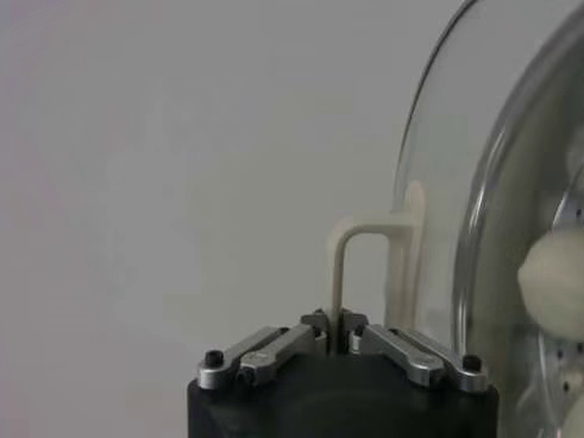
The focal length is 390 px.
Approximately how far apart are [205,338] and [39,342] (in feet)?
0.730

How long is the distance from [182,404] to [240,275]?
206 millimetres

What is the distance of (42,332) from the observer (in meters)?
0.541

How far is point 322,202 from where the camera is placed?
0.502 meters

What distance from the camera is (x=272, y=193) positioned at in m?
0.503

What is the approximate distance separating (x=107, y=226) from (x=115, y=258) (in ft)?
0.141

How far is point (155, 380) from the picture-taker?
1.798ft

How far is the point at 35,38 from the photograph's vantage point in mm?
484

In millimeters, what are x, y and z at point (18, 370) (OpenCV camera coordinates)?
(-370, 206, 550)

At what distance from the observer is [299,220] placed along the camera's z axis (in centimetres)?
50.7

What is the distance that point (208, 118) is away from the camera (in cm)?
49.2

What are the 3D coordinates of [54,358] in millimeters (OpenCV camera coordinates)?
(-322, 189, 547)

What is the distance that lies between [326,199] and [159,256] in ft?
0.752

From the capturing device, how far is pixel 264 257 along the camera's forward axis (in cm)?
51.5

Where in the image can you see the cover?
(458, 191)

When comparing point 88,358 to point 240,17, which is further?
point 88,358

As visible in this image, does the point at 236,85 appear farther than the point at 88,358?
No
